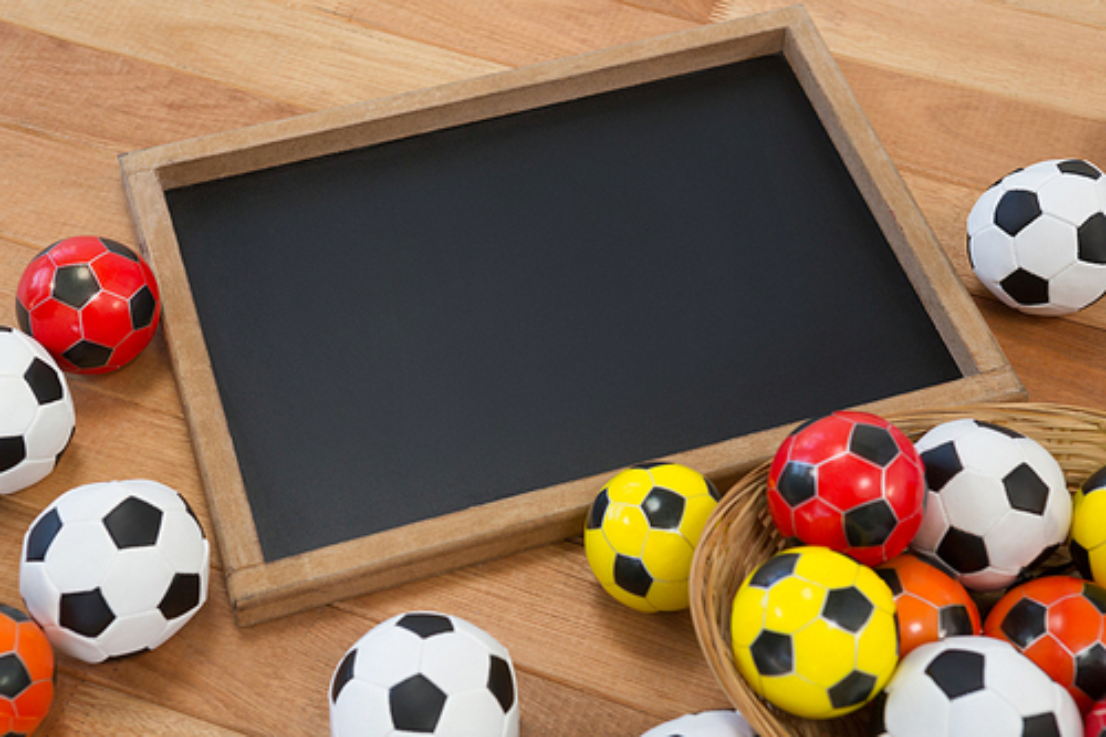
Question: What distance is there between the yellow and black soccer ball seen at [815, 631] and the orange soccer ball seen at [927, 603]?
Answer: 5.5 cm

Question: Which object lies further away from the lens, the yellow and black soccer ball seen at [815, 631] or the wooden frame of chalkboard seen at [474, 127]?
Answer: The wooden frame of chalkboard

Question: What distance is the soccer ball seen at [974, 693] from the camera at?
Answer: 47.9 cm

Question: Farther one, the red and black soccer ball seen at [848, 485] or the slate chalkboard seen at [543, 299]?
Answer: The slate chalkboard

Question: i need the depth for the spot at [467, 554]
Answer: 59.6 cm

